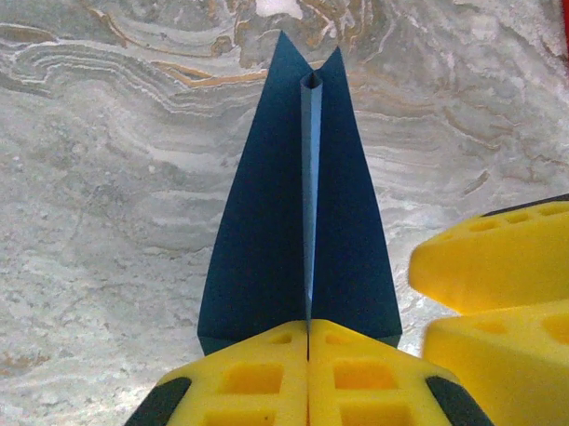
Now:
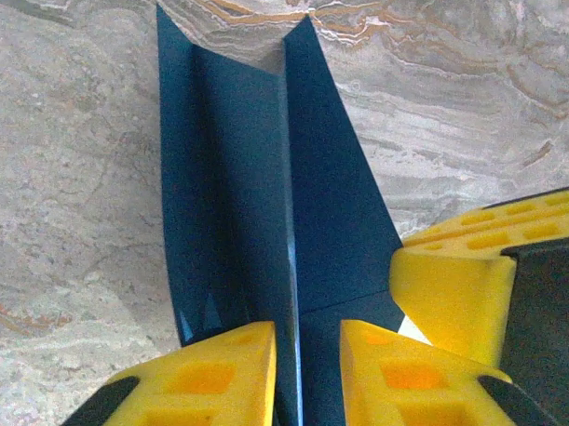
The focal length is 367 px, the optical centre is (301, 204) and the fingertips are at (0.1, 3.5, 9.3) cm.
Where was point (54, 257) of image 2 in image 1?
[33, 301]
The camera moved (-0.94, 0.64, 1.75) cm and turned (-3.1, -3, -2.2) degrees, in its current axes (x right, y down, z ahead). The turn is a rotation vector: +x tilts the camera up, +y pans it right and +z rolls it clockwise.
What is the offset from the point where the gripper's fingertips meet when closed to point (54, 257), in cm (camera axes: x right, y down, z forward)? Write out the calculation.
Same point in image 1: (33, 301)
Lens distortion: small
With the camera's turn undone = (33, 301) rotated by (3.1, 3, 2.2) degrees = (61, 268)
Parallax in y = 268 − 257 = 11 px
Pixels from centre = 268 − 204 = 64 px
Depth = (focal length × move down − pixels from centre × move ahead) / parallax = (367 × 0.64 − 64 × 1.75) / 11 = (234.88 − 112) / 11 = 122.88 / 11 = 11.2 cm
Right of the camera ≈ -7.7 cm
Down from the camera ≈ 1.6 cm
From the fingertips = (right, down, depth) − fingertips = (-7.7, 1.6, 11.2) − (0.1, 3.5, 9.3) = (-7.8, -1.9, 1.9) cm
If I closed now, would that point be between the fingertips? no
